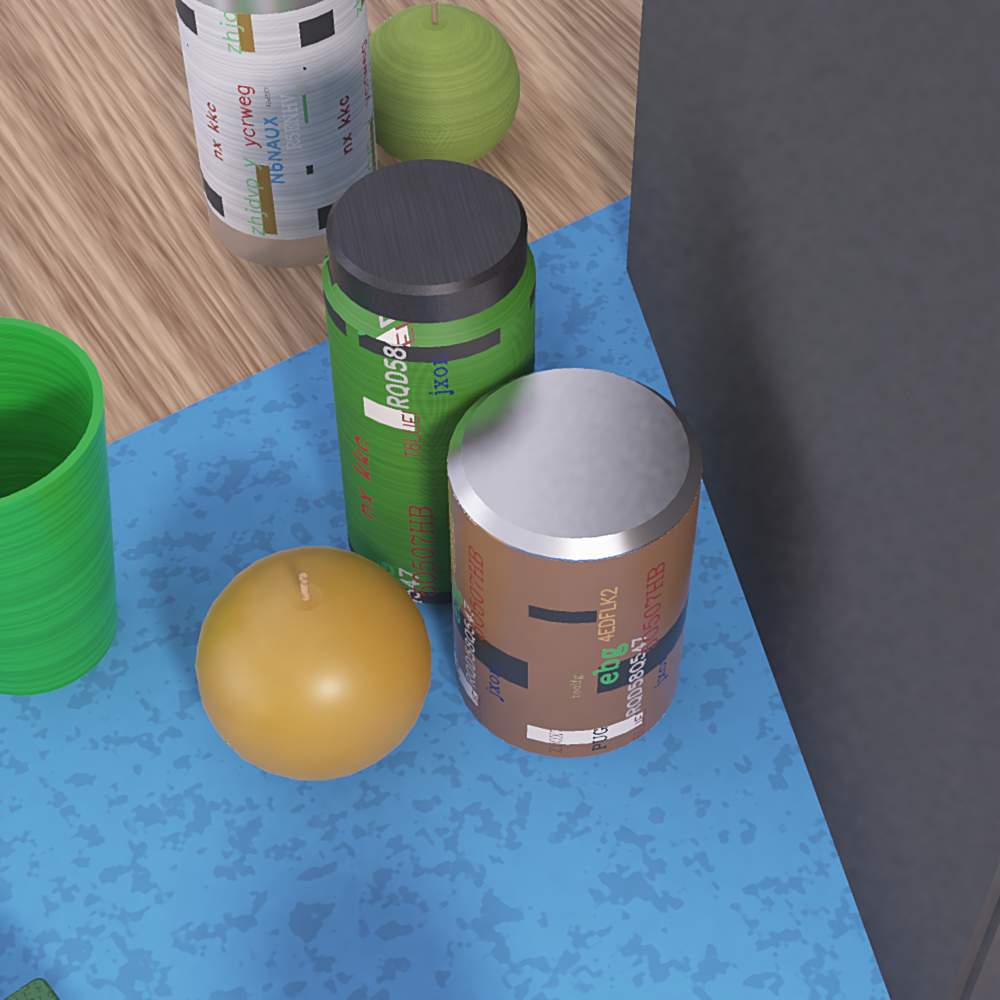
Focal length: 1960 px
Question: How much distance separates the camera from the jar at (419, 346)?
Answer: Around 56.7 cm.

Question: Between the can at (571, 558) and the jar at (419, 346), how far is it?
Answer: Approximately 7.8 cm.

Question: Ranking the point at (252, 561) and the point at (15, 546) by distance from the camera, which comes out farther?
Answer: That's the point at (252, 561).

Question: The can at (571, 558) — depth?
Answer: I'd estimate 54.5 cm.

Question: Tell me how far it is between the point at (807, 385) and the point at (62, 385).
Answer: My estimate is 23.1 cm.

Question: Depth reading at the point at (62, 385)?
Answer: Roughly 61.2 cm.

